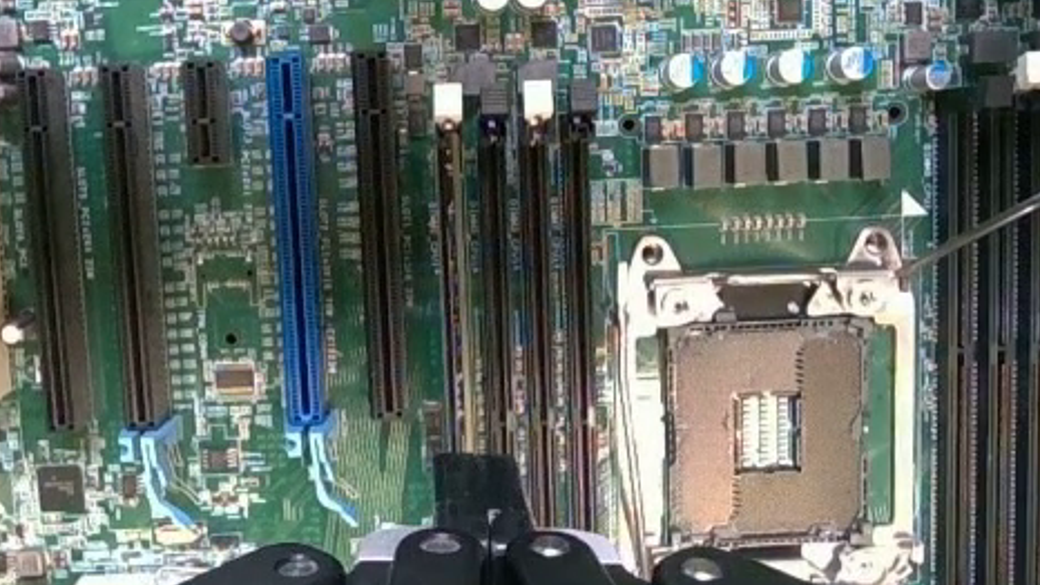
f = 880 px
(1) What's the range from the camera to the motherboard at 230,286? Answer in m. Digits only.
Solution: 0.224
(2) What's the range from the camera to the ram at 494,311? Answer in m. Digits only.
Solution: 0.221
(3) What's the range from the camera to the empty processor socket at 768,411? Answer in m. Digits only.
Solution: 0.223
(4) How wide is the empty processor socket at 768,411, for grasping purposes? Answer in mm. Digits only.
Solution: 49
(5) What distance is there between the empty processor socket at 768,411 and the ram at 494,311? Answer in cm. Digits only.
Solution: 7.5
